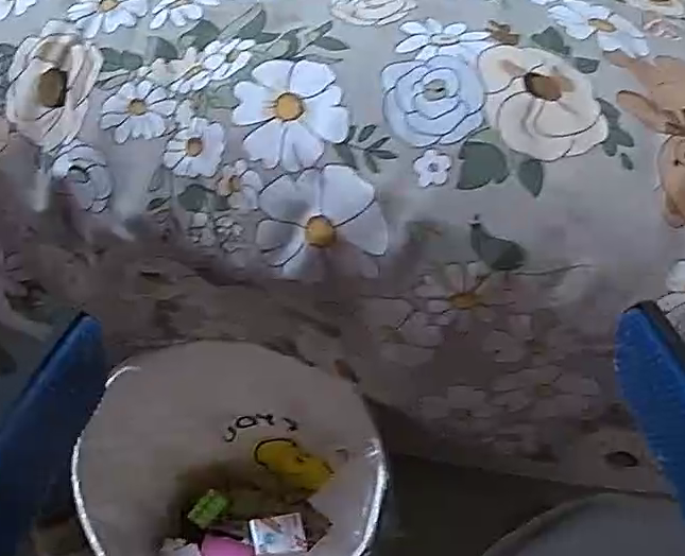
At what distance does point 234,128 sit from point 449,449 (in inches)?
13.09

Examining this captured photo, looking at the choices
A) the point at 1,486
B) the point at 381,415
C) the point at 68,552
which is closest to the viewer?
the point at 1,486

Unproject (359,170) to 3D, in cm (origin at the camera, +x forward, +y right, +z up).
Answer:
(36.6, 1.0, 6.1)

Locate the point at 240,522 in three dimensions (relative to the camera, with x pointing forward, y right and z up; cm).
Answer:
(70.5, -11.6, -28.5)

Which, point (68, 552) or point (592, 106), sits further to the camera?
point (68, 552)

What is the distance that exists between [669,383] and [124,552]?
55.4cm

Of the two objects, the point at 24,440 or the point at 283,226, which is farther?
the point at 283,226

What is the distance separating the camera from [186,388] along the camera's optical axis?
58.3cm

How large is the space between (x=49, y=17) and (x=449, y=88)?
29.9cm

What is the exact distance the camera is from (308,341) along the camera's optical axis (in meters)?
0.511

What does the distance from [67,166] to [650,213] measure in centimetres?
36.7

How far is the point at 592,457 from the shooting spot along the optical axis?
48.5 cm

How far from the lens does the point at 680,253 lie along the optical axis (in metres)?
0.341

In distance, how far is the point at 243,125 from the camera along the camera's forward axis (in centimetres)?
37.9

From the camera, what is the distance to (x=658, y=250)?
343mm

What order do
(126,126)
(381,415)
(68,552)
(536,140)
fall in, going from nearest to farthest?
(536,140) < (126,126) < (381,415) < (68,552)

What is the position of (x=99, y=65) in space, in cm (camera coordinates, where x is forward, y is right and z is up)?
(40.2, -16.7, 13.8)

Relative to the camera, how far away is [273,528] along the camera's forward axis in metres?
0.682

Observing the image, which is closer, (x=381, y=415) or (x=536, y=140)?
(x=536, y=140)

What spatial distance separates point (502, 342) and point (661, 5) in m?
0.338

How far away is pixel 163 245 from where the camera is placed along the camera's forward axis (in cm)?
41.4

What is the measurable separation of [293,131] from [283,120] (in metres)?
0.010

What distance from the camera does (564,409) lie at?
440 millimetres
